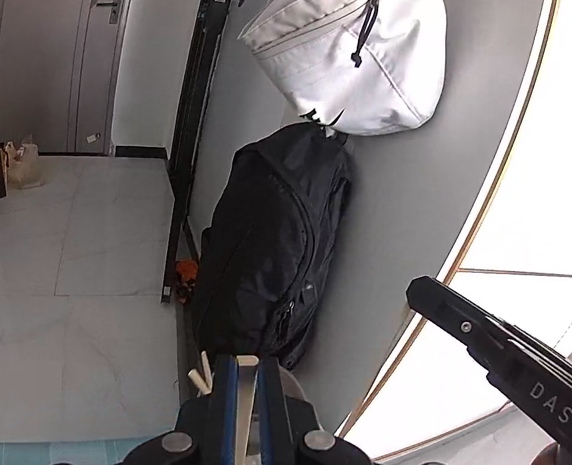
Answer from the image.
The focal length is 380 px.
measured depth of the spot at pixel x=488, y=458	37.6 in
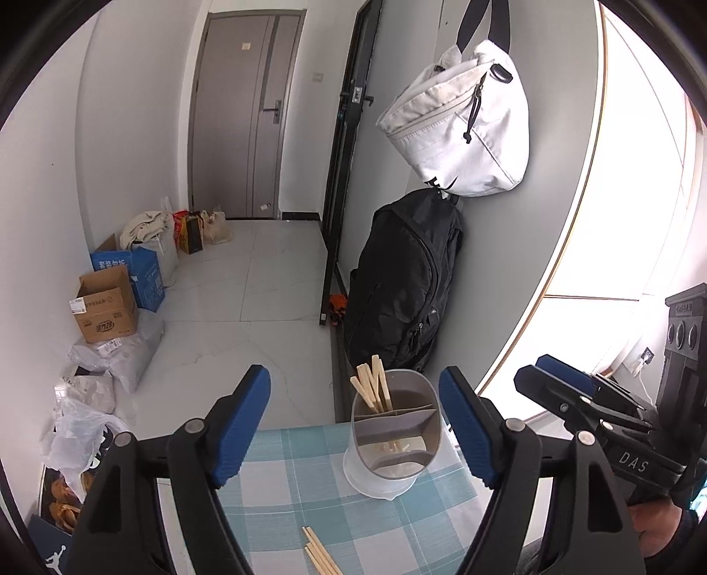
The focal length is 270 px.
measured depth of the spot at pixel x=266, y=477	12.7 in
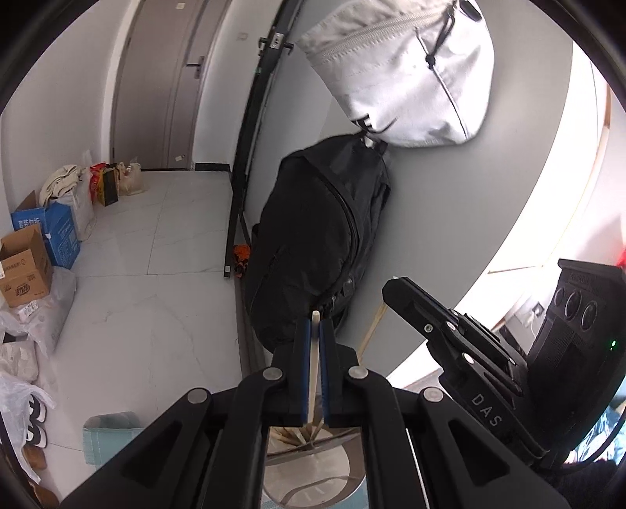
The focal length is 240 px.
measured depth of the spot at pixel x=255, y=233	22.8 in
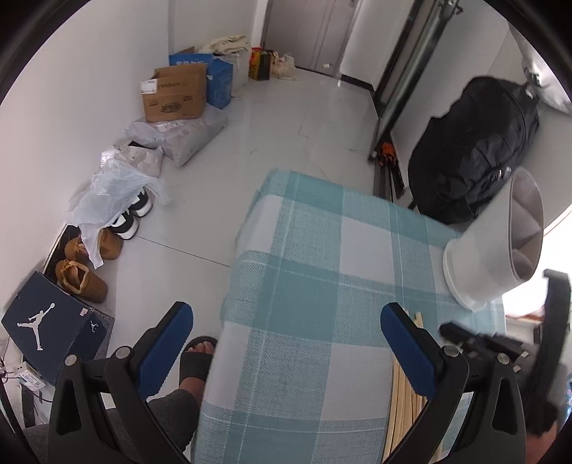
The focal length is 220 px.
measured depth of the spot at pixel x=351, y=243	9.4 in
